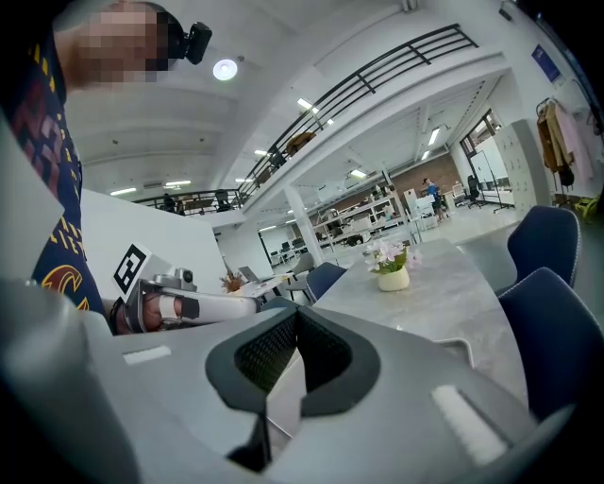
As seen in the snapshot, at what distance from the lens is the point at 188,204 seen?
13.098 ft

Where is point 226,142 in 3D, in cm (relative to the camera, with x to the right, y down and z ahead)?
(-262.4, -345.6, 430.3)

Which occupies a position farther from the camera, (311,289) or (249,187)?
(249,187)

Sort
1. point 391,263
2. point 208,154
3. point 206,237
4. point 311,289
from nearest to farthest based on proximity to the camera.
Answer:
point 391,263, point 311,289, point 206,237, point 208,154

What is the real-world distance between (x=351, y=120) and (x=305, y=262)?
2666mm

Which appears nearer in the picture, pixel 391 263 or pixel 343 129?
pixel 391 263

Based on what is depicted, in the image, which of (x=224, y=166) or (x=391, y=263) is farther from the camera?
(x=224, y=166)

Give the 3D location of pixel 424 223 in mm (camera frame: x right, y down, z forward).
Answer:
(4115, -468, 3841)

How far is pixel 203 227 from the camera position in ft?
9.227

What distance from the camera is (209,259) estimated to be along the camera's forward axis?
2640 millimetres

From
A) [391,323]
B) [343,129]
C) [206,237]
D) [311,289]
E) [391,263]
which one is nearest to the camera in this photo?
[391,323]

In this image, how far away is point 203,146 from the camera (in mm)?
4169

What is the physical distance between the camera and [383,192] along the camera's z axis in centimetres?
236.2

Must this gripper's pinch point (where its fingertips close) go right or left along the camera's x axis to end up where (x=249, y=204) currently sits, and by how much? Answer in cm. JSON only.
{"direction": "left", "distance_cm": 172.6}

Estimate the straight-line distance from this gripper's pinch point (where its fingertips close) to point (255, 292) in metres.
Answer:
1.279

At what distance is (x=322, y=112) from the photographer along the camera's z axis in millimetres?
2620

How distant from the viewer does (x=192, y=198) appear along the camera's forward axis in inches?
161.98

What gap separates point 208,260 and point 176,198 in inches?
122.44

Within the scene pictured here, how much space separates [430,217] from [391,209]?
2.572 meters

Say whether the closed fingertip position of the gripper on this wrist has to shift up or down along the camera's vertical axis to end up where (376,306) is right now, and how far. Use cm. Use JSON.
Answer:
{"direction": "down", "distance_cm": 19.6}

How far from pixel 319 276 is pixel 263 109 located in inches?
190.73

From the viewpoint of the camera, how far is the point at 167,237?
2091 mm

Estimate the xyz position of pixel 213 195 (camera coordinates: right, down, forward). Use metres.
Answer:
(-3.166, -1.572, 4.728)

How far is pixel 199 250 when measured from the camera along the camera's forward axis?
254.8cm

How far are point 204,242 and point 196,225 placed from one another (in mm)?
415

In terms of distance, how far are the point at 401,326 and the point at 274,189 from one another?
4094 millimetres

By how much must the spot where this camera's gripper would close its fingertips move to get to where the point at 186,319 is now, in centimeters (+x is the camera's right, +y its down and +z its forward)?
(-10.8, 3.1, 0.5)
